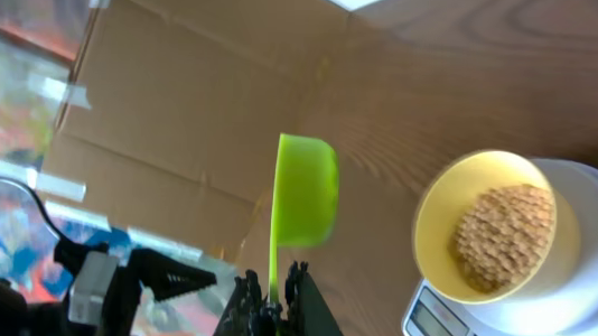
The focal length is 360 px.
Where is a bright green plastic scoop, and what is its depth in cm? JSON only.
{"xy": [306, 167], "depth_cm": 12.2}
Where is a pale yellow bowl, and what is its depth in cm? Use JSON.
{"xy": [487, 169], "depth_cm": 30.1}
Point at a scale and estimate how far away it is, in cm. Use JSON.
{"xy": [554, 334], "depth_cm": 24.8}
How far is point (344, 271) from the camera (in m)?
0.56
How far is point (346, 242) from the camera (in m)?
0.58
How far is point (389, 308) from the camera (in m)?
0.44
